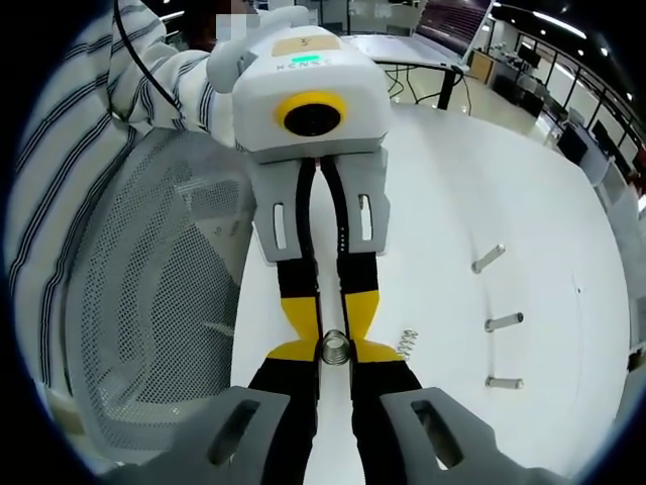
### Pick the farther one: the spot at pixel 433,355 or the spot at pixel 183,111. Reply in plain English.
The spot at pixel 433,355 is more distant.

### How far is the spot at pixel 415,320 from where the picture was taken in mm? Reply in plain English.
209 mm, roughly.

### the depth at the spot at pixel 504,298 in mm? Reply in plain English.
The spot at pixel 504,298 sits about 209 mm away.

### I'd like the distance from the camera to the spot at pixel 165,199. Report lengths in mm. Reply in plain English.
It's about 193 mm away.

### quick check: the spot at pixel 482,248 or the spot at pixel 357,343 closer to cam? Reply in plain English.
the spot at pixel 357,343

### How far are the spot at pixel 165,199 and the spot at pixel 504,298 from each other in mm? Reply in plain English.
Estimated: 445 mm.

